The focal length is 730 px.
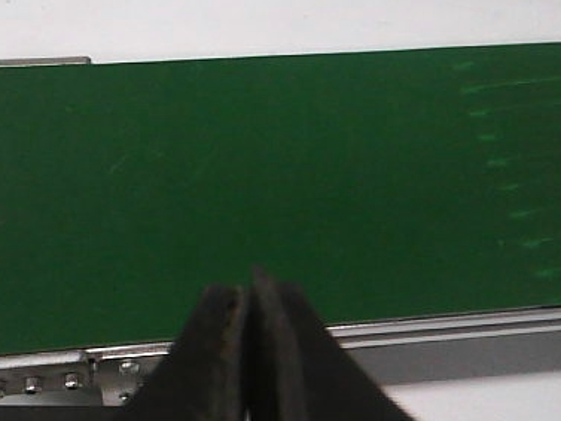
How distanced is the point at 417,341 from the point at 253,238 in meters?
0.080

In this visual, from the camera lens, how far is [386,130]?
352 mm

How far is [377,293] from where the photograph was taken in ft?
0.997

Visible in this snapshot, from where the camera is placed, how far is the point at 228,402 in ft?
0.267

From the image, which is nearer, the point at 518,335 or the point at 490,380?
the point at 518,335

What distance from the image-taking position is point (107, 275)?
0.974ft

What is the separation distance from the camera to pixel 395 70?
37.3cm

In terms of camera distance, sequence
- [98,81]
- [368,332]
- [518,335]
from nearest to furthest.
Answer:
[368,332]
[518,335]
[98,81]

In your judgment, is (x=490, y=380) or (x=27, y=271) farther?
(x=490, y=380)

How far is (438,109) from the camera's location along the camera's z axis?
14.23 inches

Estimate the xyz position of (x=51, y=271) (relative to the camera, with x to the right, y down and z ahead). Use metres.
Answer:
(-0.093, 0.025, 0.296)

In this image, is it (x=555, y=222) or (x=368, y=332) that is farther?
(x=555, y=222)

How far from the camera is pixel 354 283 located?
0.306 m

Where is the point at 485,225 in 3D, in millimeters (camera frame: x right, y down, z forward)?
(90, 6, 327)

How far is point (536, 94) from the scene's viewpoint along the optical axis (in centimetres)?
37.2

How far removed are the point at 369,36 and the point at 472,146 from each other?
0.531 feet

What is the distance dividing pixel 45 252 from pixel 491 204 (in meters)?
0.196

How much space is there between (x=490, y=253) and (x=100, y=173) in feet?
0.570

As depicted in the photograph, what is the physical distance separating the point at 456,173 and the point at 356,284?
0.078m

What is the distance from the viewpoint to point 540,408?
0.356 meters

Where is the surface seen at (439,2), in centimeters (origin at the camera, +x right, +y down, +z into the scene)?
(11.1, -14.5, 50.8)

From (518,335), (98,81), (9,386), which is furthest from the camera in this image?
(98,81)

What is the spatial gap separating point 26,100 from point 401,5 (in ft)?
0.903
